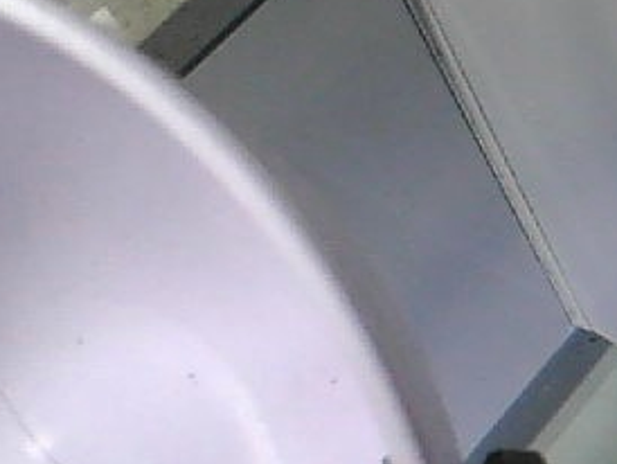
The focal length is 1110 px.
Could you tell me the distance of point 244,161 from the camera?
0.10 metres

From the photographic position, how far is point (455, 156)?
43.74 inches

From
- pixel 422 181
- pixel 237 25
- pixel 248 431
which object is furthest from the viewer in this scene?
pixel 422 181

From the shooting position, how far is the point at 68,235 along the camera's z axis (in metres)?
0.16

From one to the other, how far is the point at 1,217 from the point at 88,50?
0.179ft

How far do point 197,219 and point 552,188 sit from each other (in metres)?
0.95

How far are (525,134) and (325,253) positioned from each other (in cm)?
93.1

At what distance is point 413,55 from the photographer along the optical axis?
1.02 m

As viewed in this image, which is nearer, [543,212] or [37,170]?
[37,170]

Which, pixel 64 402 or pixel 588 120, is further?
pixel 588 120

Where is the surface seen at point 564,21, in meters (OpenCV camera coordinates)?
(0.183, -0.151, 0.783)

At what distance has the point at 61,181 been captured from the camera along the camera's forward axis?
5.87 inches

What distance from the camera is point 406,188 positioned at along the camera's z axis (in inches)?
42.65

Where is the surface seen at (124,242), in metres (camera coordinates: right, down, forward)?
(-0.024, 0.002, 0.152)

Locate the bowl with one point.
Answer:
(21, 429)

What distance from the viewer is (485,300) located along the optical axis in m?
1.24

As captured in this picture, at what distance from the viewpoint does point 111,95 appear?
0.13 m

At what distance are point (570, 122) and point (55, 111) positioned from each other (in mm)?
813
